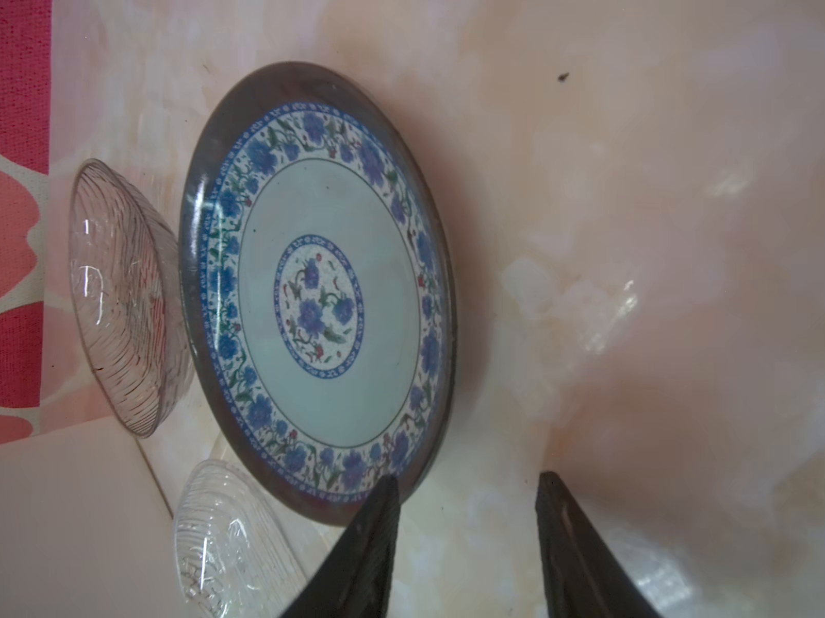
What's the sideways correction so the jaws line up with the plate at (x=318, y=288)? Left: 5.6 centimeters
How far into the scene is the plate at (x=318, y=288), counting from the camera? 13.3 centimeters
Which vertical adjustment, up or down in the camera picture, aims the jaws straight at the plate at (x=318, y=288)? Up
